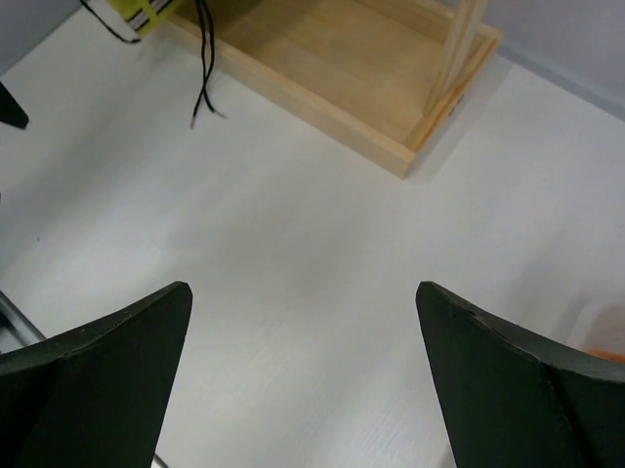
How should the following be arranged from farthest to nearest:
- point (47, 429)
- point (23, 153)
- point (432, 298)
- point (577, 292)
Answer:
point (23, 153), point (577, 292), point (432, 298), point (47, 429)

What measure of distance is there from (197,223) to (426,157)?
1.050ft

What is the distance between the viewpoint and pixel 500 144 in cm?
51.9

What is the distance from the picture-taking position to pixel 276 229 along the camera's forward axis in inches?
19.67

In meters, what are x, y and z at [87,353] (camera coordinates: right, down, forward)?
(-0.047, 0.025, 0.080)

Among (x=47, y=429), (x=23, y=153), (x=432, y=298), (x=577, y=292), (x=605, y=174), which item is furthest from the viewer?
(x=23, y=153)

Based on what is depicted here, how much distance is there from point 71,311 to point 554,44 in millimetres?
746

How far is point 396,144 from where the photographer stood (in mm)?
471

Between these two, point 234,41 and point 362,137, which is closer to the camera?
point 362,137

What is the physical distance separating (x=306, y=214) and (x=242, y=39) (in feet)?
1.014

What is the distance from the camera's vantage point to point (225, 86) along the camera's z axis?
0.574 m

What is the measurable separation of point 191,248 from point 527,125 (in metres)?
0.487

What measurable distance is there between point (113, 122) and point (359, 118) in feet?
1.196

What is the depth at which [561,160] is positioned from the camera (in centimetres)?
50.6

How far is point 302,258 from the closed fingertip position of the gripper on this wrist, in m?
0.337

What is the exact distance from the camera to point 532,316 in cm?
44.8

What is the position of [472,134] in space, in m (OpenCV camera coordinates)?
(0.221, -0.143, 0.526)

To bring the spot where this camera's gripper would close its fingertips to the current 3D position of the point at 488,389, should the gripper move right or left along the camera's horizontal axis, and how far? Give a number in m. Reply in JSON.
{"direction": "right", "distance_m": 0.046}

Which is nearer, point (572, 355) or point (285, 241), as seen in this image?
point (572, 355)

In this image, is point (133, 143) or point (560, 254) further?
point (133, 143)

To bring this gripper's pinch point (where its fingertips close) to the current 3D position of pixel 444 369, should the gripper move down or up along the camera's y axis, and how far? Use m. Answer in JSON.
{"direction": "down", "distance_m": 0.022}

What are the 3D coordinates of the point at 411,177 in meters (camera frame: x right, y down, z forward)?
(0.132, -0.079, 0.511)

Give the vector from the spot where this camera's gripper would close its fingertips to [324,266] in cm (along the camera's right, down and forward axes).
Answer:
(1.9, 1.7, 33.2)

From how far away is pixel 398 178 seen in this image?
0.511 metres

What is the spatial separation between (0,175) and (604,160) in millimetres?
845

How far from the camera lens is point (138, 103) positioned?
0.575 meters

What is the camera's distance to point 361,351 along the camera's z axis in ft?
1.468
